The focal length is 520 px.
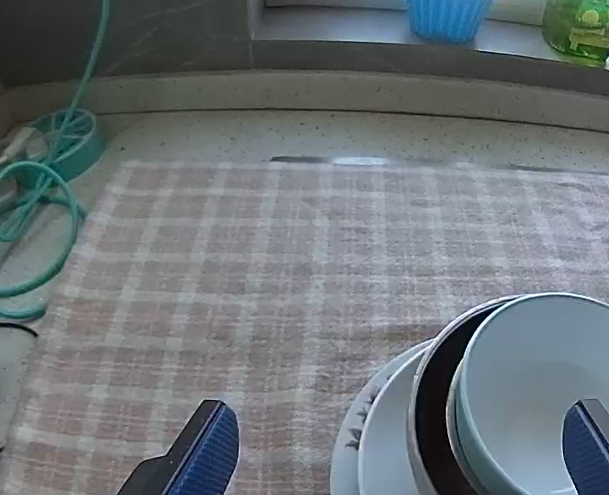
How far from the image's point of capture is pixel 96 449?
0.30 m

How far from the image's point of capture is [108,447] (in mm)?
303

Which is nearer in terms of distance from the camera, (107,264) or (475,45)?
(107,264)

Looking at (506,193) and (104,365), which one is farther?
(506,193)

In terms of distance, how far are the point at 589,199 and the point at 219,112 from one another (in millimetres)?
426

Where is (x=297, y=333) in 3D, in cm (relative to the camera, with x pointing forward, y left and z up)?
(35.7, 0.6, -5.9)

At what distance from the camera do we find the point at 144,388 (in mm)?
332

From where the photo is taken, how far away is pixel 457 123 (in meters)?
0.59

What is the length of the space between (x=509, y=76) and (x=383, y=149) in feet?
0.61

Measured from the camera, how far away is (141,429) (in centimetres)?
31.2

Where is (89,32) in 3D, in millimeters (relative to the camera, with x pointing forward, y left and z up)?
(559, 269, 256)

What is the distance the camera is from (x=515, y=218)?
431 millimetres

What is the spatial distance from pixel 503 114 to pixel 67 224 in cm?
50.8

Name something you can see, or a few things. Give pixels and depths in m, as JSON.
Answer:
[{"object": "loopy green hose", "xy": [28, 212], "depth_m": 0.487}]

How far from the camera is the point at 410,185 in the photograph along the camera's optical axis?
18.22 inches

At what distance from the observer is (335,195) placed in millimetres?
456

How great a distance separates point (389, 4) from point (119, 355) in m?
0.54

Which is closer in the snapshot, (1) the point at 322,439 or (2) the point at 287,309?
(1) the point at 322,439
